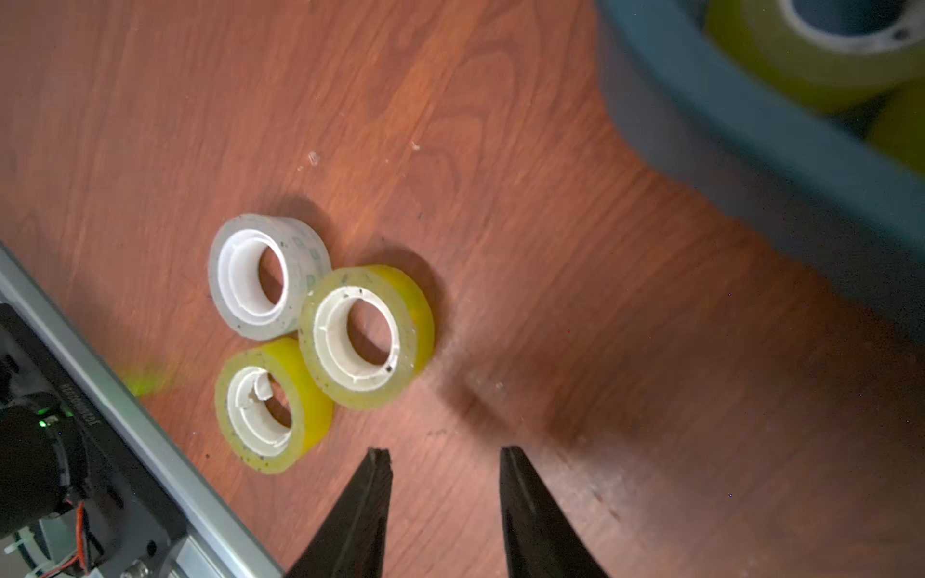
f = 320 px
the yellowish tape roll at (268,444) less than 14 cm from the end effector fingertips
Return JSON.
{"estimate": true}
